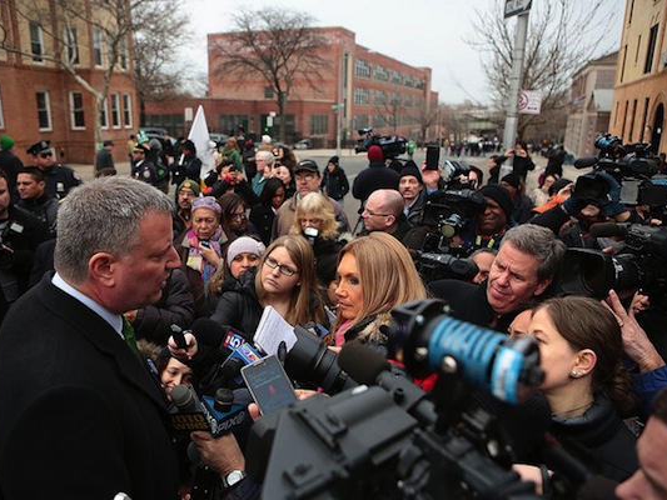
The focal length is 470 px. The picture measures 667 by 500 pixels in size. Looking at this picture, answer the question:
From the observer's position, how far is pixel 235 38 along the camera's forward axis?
45.4 m

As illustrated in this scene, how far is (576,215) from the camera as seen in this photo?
136 inches

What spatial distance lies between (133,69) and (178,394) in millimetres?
31379

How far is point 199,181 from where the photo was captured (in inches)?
395

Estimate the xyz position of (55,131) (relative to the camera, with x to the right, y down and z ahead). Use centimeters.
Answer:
(-1523, -648, 2535)

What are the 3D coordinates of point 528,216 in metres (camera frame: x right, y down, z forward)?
(2.60, -0.44, 6.36)

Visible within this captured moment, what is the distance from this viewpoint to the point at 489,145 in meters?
45.9

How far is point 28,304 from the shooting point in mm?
1559

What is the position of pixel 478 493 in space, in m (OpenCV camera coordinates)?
(0.24, 0.40, 0.78)

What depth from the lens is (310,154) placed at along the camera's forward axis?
41270 millimetres

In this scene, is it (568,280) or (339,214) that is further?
(339,214)

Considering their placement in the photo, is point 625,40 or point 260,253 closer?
point 260,253

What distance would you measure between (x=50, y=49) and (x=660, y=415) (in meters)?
29.3

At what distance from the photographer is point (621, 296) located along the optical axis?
103 inches

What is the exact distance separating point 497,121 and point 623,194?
21406 millimetres

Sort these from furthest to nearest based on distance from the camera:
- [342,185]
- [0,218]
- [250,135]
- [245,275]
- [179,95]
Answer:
[179,95]
[250,135]
[342,185]
[0,218]
[245,275]

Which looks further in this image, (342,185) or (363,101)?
(363,101)

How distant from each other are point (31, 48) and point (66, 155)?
18.3 ft

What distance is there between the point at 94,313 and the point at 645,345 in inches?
91.3

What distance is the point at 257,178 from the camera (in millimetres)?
8764

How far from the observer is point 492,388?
2.70 feet

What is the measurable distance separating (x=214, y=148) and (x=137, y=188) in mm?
9826

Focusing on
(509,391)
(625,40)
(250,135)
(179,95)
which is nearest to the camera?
(509,391)
